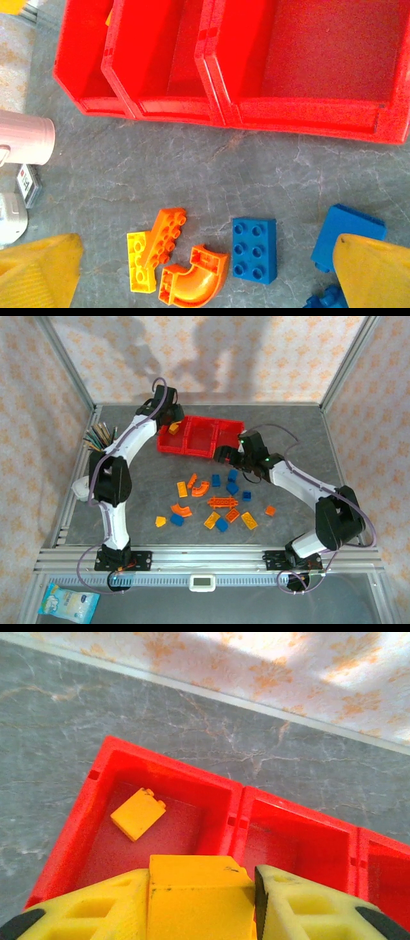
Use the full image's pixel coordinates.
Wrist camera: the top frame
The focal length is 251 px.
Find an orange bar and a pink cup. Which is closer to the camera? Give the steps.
Orange bar: pixel (163, 238), depth ~ 25.2 cm
Pink cup: pixel (26, 138), depth ~ 42.4 cm
Compare the depths: 25.2 < 42.4
Answer: orange bar
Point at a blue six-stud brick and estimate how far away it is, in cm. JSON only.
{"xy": [254, 249], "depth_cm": 19.7}
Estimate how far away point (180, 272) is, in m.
0.248
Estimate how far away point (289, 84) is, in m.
0.216
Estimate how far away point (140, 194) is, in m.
0.311
